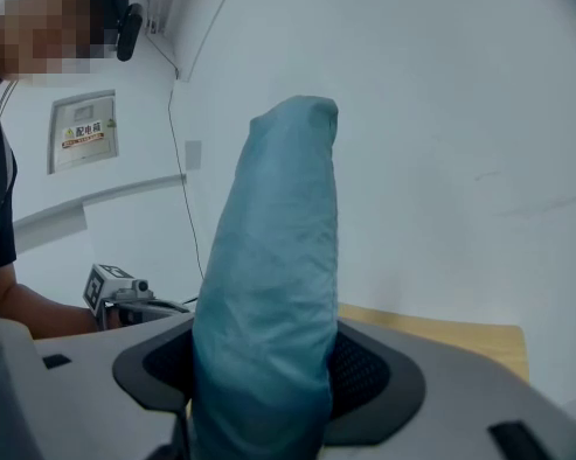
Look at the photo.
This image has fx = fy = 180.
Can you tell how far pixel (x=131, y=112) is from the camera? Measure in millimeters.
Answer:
754 millimeters.
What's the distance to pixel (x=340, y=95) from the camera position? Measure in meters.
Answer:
0.356 meters.
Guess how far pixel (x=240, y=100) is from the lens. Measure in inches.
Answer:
23.7 inches.
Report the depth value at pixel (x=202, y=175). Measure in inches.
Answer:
39.3 inches.
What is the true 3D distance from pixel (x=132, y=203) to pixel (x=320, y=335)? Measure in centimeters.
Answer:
118.6 centimeters.
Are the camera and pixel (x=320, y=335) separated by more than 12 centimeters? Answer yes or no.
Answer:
No.
